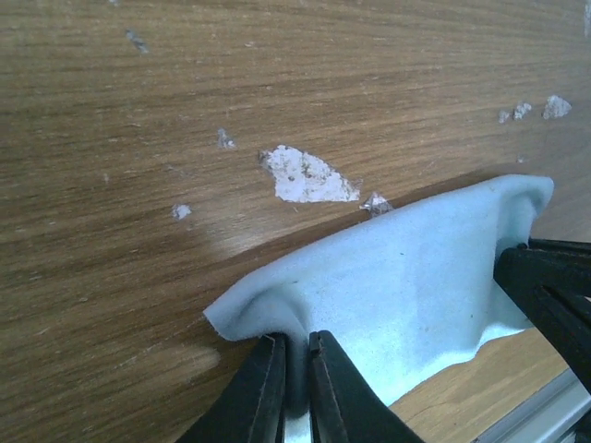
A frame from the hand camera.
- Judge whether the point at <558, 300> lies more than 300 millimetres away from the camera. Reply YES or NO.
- NO
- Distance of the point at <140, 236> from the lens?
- 7 centimetres
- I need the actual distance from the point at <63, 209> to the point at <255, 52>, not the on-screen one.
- 5 centimetres
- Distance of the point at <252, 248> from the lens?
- 9 centimetres
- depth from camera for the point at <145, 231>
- 7 centimetres
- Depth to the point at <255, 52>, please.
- 8 centimetres
